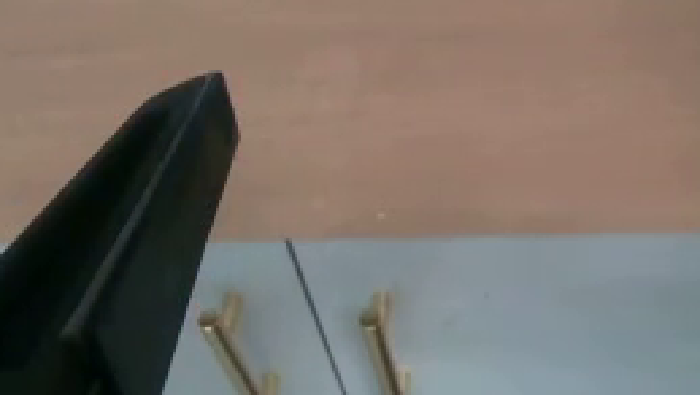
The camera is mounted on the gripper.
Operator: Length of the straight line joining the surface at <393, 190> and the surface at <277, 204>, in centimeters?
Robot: 5.0 cm
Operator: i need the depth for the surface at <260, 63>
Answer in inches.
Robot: 17.1 in
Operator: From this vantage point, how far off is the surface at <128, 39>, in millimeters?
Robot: 460 mm
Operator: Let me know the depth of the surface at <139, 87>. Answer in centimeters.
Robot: 43.7 cm
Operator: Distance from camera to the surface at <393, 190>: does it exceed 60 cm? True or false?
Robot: false
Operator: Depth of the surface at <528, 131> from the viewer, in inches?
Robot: 15.2 in
